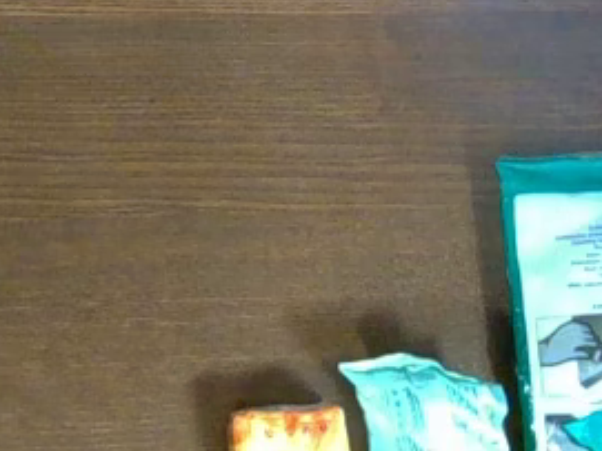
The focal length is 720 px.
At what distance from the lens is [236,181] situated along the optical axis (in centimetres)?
37.2

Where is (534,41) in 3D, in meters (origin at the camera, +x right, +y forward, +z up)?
(0.122, 0.422, 0.098)

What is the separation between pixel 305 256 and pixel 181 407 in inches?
3.90

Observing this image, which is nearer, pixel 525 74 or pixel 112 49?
pixel 112 49

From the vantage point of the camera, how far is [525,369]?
0.379m

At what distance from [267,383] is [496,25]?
22.7cm

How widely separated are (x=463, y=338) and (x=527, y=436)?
0.056 meters

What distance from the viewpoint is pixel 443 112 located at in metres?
0.404

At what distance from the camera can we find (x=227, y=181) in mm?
371

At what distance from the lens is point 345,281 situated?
0.380 metres

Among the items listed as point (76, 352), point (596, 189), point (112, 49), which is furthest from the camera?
point (596, 189)

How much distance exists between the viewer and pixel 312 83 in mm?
389

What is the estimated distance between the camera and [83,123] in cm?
35.7

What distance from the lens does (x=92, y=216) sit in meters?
0.352

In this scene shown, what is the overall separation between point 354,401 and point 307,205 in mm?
102

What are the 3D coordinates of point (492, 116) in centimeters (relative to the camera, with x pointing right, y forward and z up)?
(9.8, 41.0, 5.7)

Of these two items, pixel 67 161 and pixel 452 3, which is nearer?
pixel 67 161

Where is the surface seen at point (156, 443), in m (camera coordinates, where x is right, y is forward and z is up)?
(-0.071, 0.346, -0.108)

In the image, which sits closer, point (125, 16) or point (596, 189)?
point (125, 16)

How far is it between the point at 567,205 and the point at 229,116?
17.6 centimetres

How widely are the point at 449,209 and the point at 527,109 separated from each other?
0.230 ft

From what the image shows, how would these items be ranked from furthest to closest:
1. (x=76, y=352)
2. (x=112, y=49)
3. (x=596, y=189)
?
1. (x=596, y=189)
2. (x=112, y=49)
3. (x=76, y=352)

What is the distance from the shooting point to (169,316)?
35.5 centimetres
